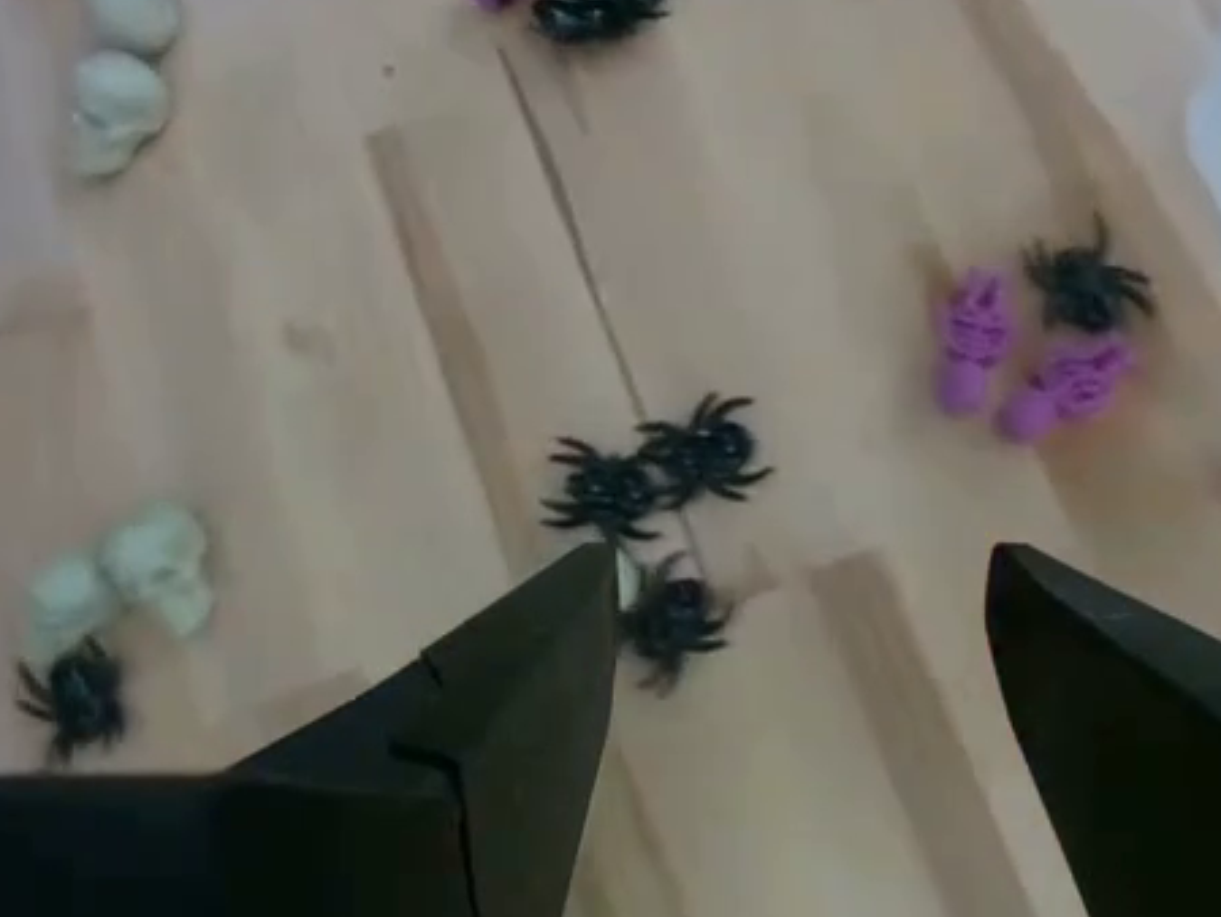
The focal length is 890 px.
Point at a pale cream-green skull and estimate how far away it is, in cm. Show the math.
Location: (153, 549)
Endpoints: (127, 525), (210, 607)
Apparent span = √((210 − 127)² + (607 − 525)²) = 117 px
Physical span ≈ 2.8 cm
Distance from the camera = focal length × physical span / apparent span = 890 × 2.8 / 117 = 21.3 cm
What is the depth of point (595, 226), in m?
0.231
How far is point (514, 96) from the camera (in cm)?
23.9
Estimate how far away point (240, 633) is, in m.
0.222
